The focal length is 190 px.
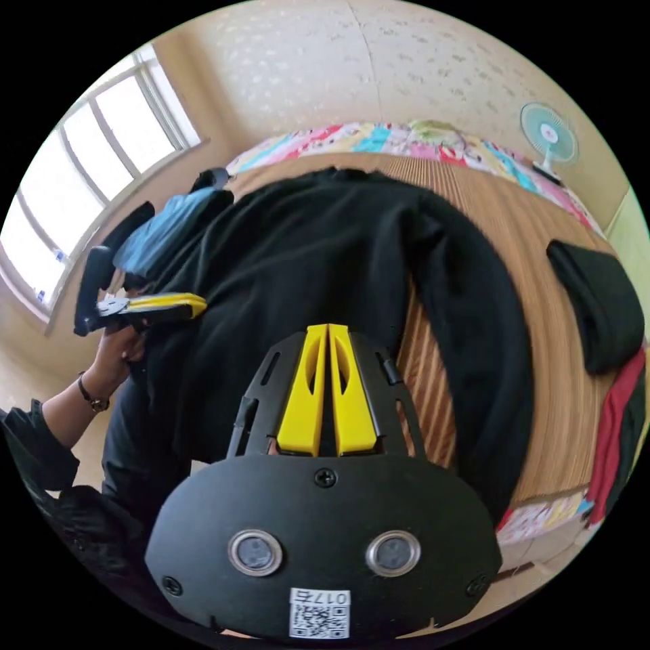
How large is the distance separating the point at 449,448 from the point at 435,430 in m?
0.03

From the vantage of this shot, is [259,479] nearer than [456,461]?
Yes

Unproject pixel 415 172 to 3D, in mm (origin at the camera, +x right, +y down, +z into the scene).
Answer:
(258, -448, 385)

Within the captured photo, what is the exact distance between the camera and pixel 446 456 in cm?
14.0

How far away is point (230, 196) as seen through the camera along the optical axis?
47.5 cm

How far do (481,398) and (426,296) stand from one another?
13.5cm

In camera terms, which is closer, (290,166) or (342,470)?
(342,470)

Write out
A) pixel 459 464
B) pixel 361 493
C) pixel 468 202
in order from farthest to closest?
pixel 468 202 → pixel 459 464 → pixel 361 493

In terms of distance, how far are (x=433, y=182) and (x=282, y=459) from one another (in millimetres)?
601

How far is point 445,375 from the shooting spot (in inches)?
6.92

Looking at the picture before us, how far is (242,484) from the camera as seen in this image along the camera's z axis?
4.0 centimetres

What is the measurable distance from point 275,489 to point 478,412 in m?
0.20

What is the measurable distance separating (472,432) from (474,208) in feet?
1.45

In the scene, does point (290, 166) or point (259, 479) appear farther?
point (290, 166)

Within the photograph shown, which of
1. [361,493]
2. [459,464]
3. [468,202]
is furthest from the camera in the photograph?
[468,202]

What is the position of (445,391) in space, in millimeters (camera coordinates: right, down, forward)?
(129, 63, 170)

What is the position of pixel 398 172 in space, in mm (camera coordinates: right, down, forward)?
(209, -444, 396)

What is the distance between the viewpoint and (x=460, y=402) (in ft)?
0.52

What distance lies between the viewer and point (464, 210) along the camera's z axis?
11.22 inches

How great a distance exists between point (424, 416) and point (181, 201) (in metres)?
0.81

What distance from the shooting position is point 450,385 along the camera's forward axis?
0.556 ft

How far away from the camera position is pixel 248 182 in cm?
59.5

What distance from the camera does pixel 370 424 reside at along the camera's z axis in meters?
0.06
